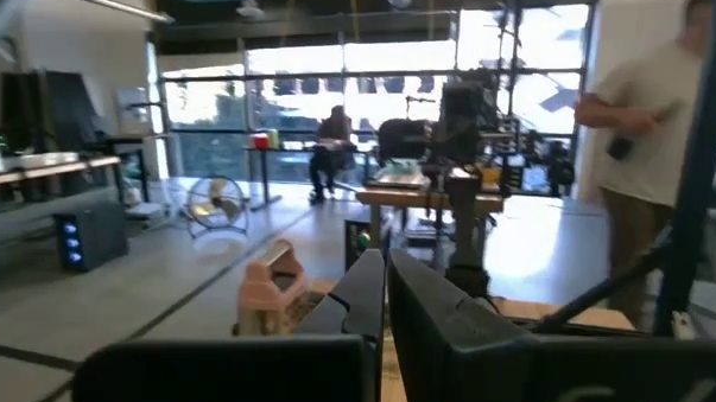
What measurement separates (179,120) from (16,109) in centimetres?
198.0

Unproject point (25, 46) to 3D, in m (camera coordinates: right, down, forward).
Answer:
(-3.205, -1.489, 3.619)

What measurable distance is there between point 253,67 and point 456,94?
4920mm

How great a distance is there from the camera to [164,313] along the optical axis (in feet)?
8.171

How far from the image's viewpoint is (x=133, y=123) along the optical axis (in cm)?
417.0

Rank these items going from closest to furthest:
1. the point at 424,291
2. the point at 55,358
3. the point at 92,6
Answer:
the point at 424,291 < the point at 55,358 < the point at 92,6

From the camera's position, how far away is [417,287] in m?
0.079

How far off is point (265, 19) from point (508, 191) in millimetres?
4089

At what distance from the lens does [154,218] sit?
427.8 cm

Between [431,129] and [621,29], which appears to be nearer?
[431,129]

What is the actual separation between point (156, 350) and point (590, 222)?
4873mm

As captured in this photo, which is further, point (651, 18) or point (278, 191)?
point (278, 191)

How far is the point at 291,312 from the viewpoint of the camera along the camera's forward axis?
570 millimetres

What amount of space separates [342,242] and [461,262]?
9.701 feet

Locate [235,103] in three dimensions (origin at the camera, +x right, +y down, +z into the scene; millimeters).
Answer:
(-1634, -1302, 5101)

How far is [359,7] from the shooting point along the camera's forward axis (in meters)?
4.645

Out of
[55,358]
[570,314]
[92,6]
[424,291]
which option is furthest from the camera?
[92,6]

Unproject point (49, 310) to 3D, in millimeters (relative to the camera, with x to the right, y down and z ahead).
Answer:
(-2060, 729, 2513)

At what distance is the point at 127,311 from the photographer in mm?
2519

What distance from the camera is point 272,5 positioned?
4.791 m

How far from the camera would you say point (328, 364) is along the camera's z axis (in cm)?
3.5

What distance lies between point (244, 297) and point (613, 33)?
4.883m

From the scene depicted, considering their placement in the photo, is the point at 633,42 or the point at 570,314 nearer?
the point at 570,314
